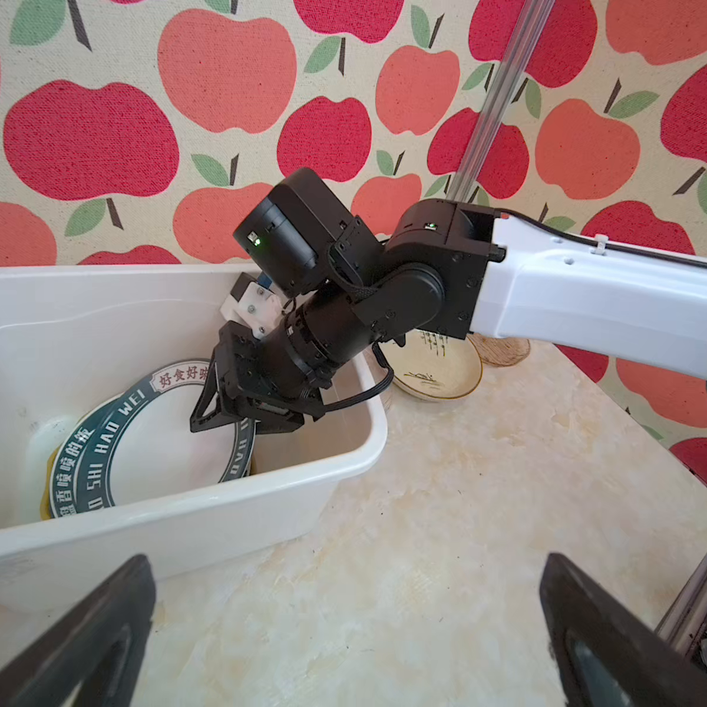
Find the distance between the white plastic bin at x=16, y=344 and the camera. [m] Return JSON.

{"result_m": 0.37}

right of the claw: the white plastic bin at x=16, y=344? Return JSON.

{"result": false}

